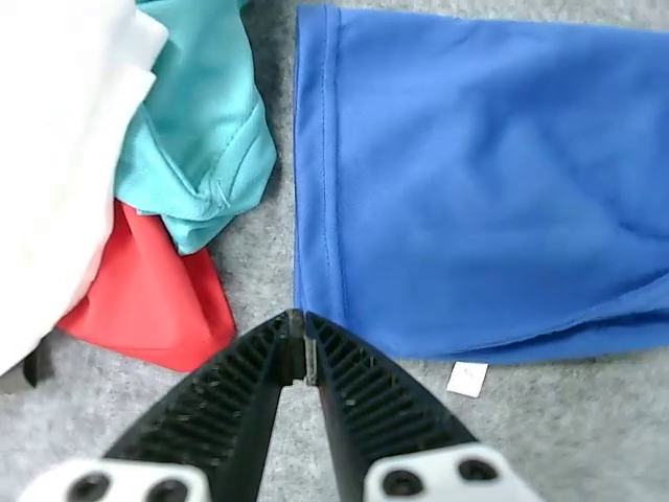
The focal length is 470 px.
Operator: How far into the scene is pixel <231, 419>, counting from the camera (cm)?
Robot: roughly 8.8 centimetres
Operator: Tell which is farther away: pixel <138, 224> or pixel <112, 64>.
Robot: pixel <138, 224>
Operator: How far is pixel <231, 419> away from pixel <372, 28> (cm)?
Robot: roughly 18.8 centimetres
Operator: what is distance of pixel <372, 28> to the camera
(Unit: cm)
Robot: roughly 21.7 centimetres
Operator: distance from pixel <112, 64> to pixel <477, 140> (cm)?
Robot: roughly 15.2 centimetres
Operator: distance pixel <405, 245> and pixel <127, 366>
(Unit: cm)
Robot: roughly 13.2 centimetres
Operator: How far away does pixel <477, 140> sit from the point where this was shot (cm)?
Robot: roughly 21.5 centimetres
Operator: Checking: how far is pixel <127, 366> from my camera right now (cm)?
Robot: roughly 20.7 centimetres
